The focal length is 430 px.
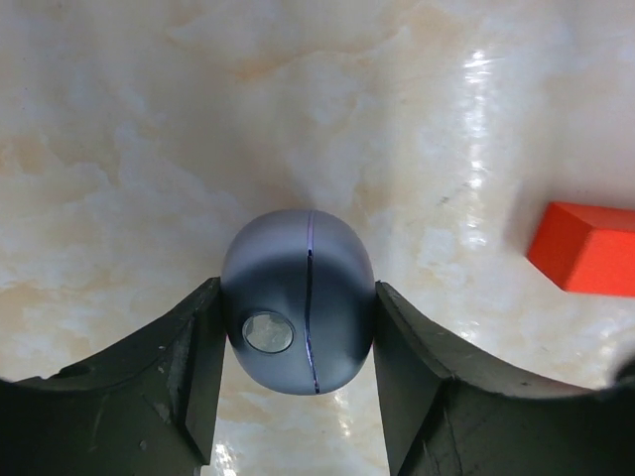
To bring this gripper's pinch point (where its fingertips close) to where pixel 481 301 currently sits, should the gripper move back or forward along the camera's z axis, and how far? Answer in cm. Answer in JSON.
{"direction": "forward", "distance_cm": 3.2}

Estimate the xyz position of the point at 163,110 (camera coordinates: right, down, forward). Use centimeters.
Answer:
(-4.9, -4.1, 13.4)

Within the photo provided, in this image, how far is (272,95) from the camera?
0.448 feet

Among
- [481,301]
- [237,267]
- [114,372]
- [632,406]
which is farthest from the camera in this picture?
[481,301]

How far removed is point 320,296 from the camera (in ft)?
0.394

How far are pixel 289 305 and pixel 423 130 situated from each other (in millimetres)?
76

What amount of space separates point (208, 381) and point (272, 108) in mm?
85

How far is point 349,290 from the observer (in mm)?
121

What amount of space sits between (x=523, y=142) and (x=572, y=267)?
1.82 inches

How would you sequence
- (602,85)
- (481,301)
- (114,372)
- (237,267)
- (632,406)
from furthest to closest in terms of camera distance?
(481,301)
(602,85)
(237,267)
(114,372)
(632,406)

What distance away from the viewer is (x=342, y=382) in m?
0.135

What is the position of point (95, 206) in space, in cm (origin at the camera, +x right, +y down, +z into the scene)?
(-7.7, -1.1, 14.5)

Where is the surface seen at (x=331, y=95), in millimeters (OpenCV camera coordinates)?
(5, -46, 139)

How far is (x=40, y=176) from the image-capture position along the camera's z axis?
0.454ft

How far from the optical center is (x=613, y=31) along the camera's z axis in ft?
0.461

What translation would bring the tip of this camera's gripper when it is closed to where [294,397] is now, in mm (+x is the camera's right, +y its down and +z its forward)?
(-4, 52, 44)

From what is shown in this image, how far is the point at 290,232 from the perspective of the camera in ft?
0.396

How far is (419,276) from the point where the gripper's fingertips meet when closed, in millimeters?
53

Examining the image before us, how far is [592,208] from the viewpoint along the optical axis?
0.535ft

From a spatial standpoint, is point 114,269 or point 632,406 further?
point 114,269

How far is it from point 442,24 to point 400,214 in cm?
6.4

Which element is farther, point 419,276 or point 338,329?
point 419,276

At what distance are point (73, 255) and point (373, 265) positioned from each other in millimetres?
112

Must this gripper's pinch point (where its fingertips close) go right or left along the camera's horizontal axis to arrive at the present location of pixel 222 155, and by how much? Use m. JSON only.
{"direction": "left", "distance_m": 0.025}

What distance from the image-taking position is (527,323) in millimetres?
189
